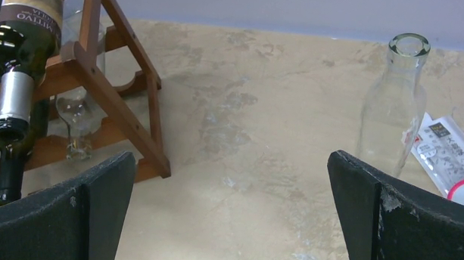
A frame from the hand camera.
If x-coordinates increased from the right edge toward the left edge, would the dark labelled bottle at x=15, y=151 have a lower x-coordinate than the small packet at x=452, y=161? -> No
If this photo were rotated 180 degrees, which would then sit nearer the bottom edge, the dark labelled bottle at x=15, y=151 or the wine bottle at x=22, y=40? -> The wine bottle
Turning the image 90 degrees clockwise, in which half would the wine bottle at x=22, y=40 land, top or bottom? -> Top
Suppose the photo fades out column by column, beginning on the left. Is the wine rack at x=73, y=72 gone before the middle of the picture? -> Yes
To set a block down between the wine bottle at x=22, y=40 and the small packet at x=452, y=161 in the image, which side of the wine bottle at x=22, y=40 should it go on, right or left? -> Right
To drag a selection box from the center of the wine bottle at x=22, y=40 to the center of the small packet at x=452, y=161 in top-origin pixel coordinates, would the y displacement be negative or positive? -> Positive
